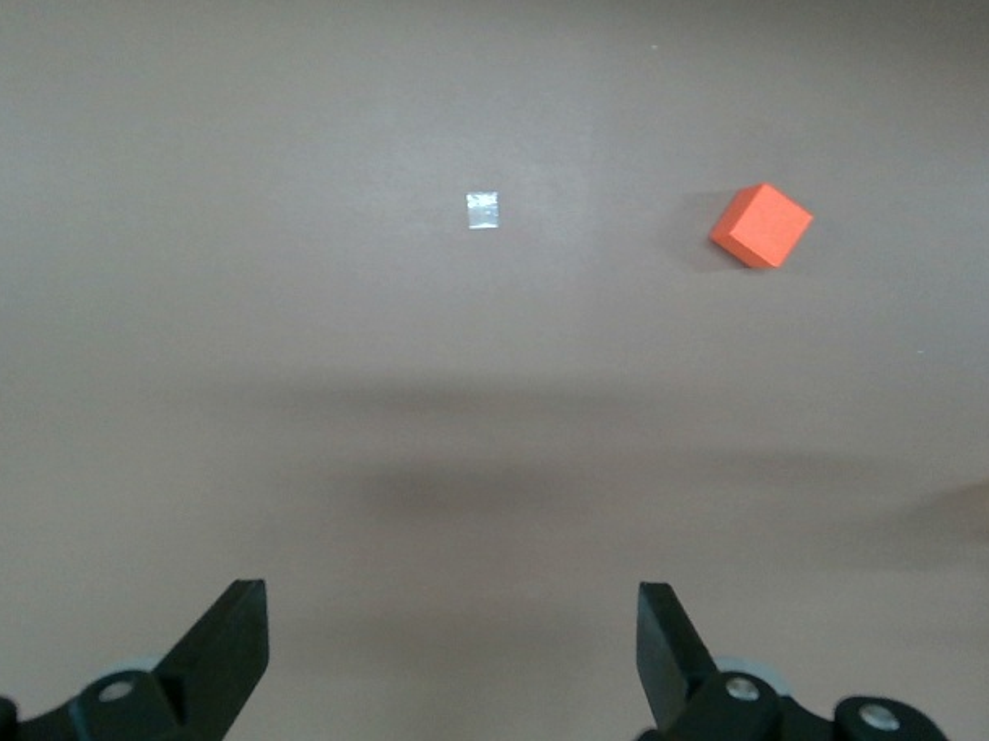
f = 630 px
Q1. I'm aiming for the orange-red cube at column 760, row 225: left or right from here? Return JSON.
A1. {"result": "right"}

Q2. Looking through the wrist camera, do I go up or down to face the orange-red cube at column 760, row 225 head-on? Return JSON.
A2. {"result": "up"}

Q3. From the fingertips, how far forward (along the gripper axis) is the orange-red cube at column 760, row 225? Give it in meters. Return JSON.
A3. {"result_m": 0.346}

